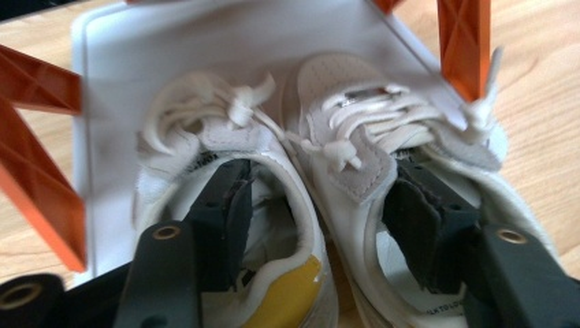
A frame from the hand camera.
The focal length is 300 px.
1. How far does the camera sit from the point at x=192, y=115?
About 113 mm.
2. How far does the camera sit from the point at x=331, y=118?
About 119 mm.
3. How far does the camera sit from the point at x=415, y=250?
About 80 mm.
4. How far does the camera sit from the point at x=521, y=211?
About 94 mm.
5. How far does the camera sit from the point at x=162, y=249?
About 60 mm.
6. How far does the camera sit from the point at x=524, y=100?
About 190 mm.
